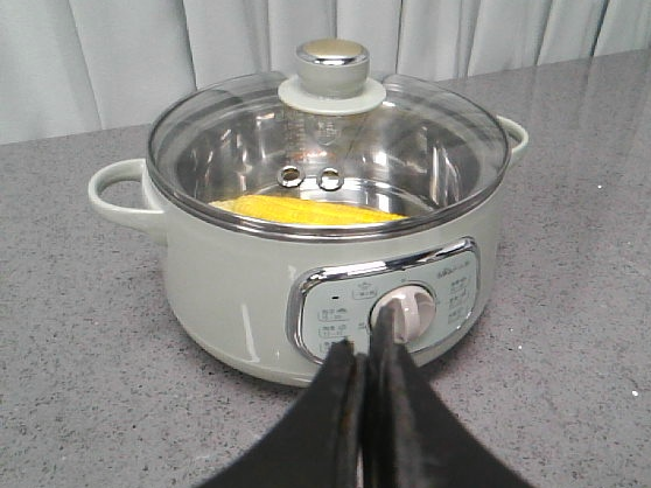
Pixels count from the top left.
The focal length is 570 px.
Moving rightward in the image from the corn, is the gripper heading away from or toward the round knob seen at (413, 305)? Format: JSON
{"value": "toward"}
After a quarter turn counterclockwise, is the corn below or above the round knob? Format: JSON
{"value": "below"}
